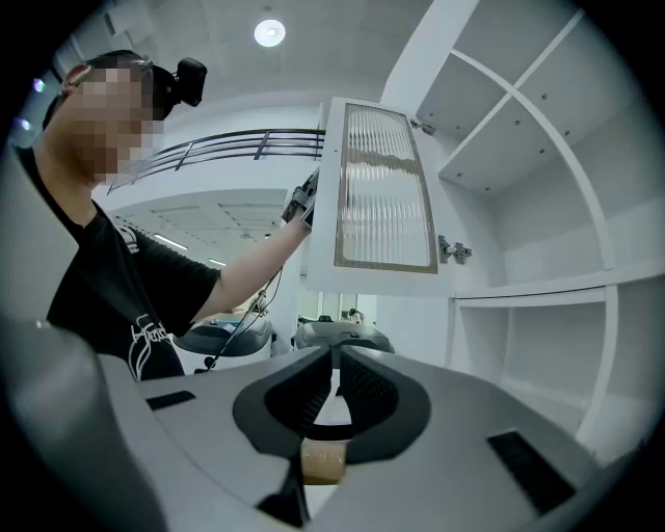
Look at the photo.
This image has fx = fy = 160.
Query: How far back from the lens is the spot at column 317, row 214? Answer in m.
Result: The spot at column 317, row 214 sits about 0.300 m away.
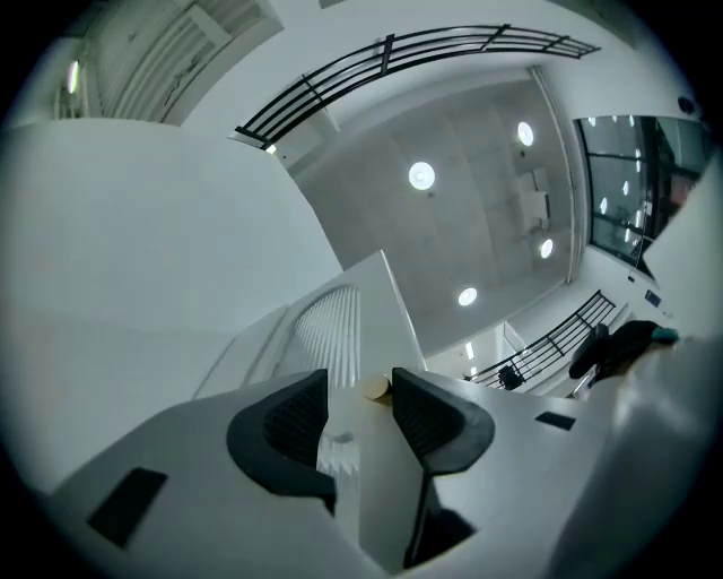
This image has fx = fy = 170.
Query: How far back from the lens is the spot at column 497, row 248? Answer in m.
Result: The spot at column 497, row 248 sits about 4.401 m away.
